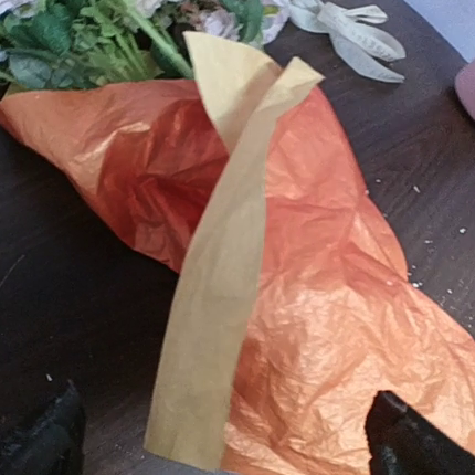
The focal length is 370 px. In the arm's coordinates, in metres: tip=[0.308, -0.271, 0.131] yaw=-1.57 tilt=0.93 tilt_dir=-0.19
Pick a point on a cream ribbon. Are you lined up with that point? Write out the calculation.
Cream ribbon: pixel (358, 43)
Where the gripper would land if lowered vertically: (225, 416)
Gap right in the image ≈ 0.178 m
Gap up in the image ≈ 0.359 m
Image right, in the arm's axes = (cos(yaw), sin(yaw)) = (cos(-1.57), sin(-1.57)) = (0.001, -1.000)
Image up, in the arm's axes = (-sin(yaw), cos(yaw)) = (1.000, 0.001)
Move = gap right * image right + gap up * image up = 0.178 * (0.001, -1.000) + 0.359 * (1.000, 0.001) = (0.359, -0.178) m
Goal = tip + move = (0.308, -0.271) + (0.359, -0.178) = (0.667, -0.449) m
Distance to move = sqrt(0.359^2 + (-0.178)^2) = 0.401 m
Lined up (within 0.02 m)? 0.401 >= 0.02, so no
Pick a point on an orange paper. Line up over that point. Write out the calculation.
Orange paper: pixel (330, 327)
Where the gripper would land if lowered vertically: (225, 416)
Gap right in the image ≈ 0.047 m
Gap up in the image ≈ 0.032 m
Image right, in the arm's axes = (cos(yaw), sin(yaw)) = (cos(-1.57), sin(-1.57)) = (0.001, -1.000)
Image up, in the arm's axes = (-sin(yaw), cos(yaw)) = (1.000, 0.001)
Move = gap right * image right + gap up * image up = 0.047 * (0.001, -1.000) + 0.032 * (1.000, 0.001) = (0.032, -0.047) m
Goal = tip + move = (0.308, -0.271) + (0.032, -0.047) = (0.340, -0.318) m
Distance to move = sqrt(0.032^2 + (-0.047)^2) = 0.057 m
Lined up before moving (within 0.02 m)? 0.057 >= 0.02, so no
